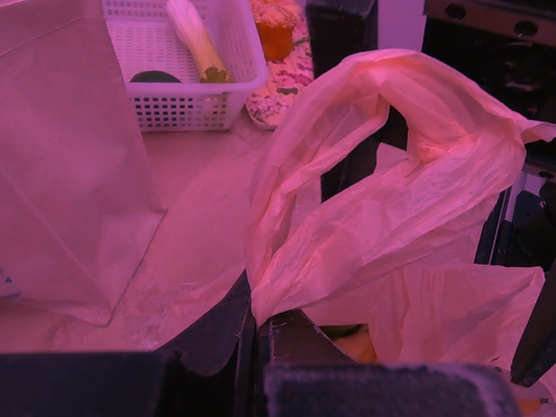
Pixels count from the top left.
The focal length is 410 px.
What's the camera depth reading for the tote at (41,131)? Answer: Around 28.7 cm.
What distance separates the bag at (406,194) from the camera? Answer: Around 9.0 cm.
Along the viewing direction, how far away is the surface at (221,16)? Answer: Around 67.4 cm.
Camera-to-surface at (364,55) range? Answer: Around 8.9 cm.
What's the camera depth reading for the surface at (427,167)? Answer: Around 9.0 cm.
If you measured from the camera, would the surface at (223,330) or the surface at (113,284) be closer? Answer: The surface at (223,330).
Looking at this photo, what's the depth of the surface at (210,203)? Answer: Around 49.7 cm.
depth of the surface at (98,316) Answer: Around 38.9 cm.
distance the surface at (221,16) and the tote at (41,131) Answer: Around 47.6 cm.
